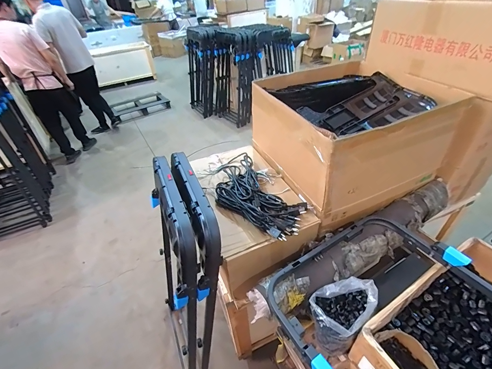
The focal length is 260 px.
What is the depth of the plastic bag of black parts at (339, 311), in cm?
75.3
